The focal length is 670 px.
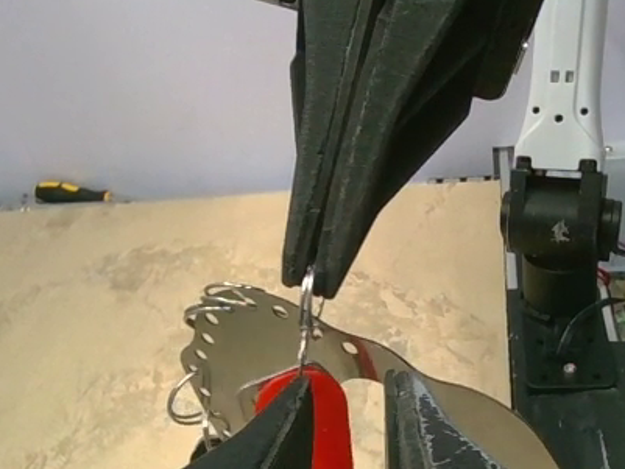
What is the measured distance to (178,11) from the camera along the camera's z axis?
803mm

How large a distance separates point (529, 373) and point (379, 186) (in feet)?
1.368

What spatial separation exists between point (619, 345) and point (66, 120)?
73.6 centimetres

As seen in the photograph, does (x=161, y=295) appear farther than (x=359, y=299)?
Yes

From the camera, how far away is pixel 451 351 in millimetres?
572

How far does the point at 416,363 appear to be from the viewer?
1.859 feet

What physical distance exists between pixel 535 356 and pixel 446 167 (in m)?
0.363

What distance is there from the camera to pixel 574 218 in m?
0.481

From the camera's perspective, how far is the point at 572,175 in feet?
1.580

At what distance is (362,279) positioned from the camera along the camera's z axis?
67.8cm

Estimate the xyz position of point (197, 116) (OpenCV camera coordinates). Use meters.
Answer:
(-0.142, -0.148, 0.879)

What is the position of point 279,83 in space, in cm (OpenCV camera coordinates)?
(-3.6, -18.0, 82.9)

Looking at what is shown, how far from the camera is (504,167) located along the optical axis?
0.800 m

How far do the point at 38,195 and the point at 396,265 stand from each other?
0.559 metres

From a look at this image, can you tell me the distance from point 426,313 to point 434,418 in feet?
1.672

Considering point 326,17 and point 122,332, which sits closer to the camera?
point 326,17

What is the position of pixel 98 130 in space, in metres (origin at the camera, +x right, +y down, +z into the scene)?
(-0.275, -0.135, 0.924)

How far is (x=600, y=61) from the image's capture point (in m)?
0.470

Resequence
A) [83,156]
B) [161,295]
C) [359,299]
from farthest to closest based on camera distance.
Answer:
[83,156]
[161,295]
[359,299]

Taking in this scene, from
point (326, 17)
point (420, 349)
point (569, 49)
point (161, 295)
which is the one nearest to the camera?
point (326, 17)

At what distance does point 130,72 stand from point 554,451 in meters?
0.663

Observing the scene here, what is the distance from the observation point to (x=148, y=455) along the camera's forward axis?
549 mm

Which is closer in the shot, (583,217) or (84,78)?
(583,217)
